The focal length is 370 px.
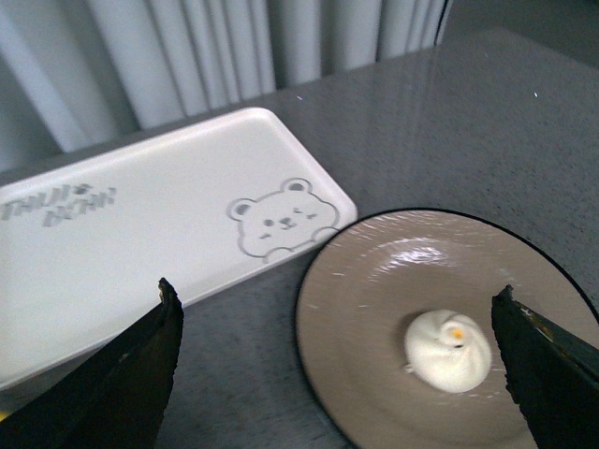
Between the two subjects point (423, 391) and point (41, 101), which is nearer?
point (423, 391)

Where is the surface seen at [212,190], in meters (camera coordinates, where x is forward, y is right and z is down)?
(0.448, -0.103, -0.048)

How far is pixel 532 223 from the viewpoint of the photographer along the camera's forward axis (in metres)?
0.38

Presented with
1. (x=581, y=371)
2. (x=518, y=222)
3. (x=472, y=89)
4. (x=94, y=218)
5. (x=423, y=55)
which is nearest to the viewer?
(x=581, y=371)

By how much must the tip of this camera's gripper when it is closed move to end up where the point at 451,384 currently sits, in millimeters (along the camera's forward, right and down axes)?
(151, 95, 84)

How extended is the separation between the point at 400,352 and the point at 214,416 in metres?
0.15

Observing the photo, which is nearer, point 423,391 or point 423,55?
point 423,391

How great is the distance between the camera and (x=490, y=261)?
1.040 ft

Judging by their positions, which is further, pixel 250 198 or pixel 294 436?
pixel 250 198

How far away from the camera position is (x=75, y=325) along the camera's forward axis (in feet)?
1.08

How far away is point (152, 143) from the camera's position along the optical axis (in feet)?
1.68

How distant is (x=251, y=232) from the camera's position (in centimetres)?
39.6

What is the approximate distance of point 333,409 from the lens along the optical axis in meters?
0.24

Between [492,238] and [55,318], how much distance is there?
1.292 ft

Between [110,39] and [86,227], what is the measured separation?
234 millimetres

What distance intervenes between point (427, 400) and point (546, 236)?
224mm

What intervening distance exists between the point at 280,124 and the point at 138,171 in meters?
0.20

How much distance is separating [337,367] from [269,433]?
2.76 inches

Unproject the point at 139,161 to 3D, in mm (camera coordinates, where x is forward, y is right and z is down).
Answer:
(497, -212, -92)

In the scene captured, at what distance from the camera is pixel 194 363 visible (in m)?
0.30

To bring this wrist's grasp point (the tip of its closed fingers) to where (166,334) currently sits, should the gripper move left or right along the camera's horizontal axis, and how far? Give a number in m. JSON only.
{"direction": "left", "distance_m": 0.040}

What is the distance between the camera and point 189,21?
0.47 metres

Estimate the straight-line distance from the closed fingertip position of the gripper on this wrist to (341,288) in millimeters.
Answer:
207

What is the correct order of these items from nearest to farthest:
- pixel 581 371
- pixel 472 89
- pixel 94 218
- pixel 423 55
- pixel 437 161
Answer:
pixel 581 371 → pixel 94 218 → pixel 437 161 → pixel 472 89 → pixel 423 55

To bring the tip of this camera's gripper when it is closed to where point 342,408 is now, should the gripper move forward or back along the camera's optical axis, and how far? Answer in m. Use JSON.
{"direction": "forward", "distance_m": 0.137}

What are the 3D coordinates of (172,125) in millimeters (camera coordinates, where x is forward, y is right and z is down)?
(549, -186, -154)

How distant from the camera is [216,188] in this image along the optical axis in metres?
0.45
